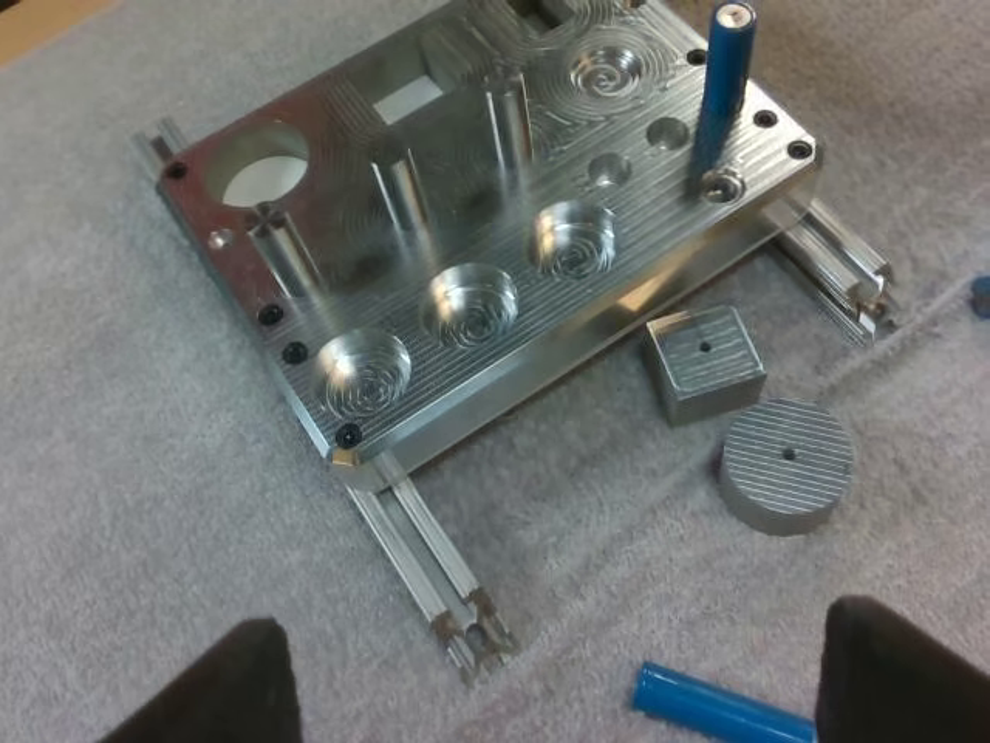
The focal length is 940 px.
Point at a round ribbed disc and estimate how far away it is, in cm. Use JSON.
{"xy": [785, 475], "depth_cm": 37.0}
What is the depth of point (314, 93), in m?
0.446
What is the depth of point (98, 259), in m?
0.490
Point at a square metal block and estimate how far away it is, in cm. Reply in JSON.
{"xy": [706, 367], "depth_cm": 39.3}
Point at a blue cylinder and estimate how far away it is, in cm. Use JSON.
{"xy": [669, 695], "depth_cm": 35.0}
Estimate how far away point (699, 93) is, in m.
0.421
